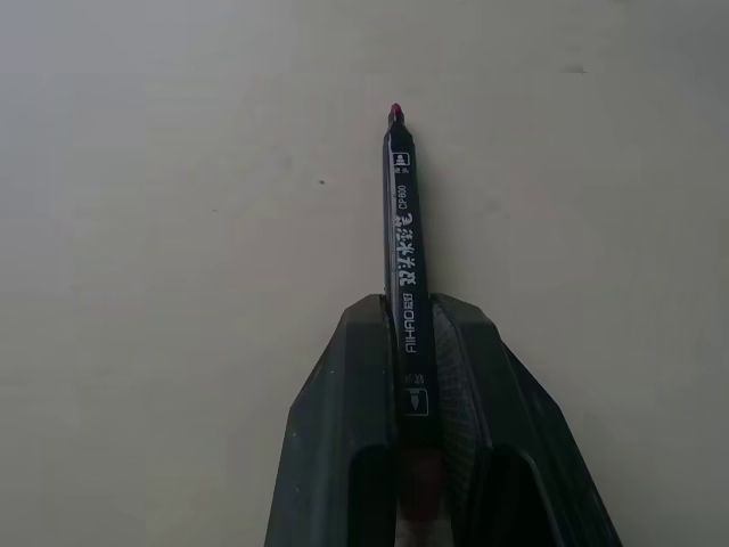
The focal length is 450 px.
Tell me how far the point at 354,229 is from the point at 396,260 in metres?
0.02

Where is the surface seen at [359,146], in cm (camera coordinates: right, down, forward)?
(-0.2, -3.8, 12.9)

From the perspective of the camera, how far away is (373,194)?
0.399 feet

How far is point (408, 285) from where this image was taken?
3.76 inches

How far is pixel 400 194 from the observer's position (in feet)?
0.35

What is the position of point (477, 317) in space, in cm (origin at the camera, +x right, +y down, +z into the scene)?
(2.0, 0.7, 8.1)

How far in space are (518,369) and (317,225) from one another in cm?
6.7

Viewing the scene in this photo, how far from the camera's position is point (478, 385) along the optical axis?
0.214 ft

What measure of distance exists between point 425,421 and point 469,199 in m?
0.07

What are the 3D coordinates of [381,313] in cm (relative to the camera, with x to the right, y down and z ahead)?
(0.3, 0.7, 8.6)

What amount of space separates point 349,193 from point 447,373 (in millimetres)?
62

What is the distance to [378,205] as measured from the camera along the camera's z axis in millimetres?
120

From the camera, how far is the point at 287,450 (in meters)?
0.06

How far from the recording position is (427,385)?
8.5 cm

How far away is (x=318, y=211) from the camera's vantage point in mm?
119

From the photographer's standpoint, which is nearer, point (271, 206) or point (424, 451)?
point (424, 451)

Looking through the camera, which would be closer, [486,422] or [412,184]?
[486,422]

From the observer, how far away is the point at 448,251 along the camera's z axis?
116 millimetres

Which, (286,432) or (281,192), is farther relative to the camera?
(281,192)

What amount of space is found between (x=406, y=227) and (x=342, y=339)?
3.6cm
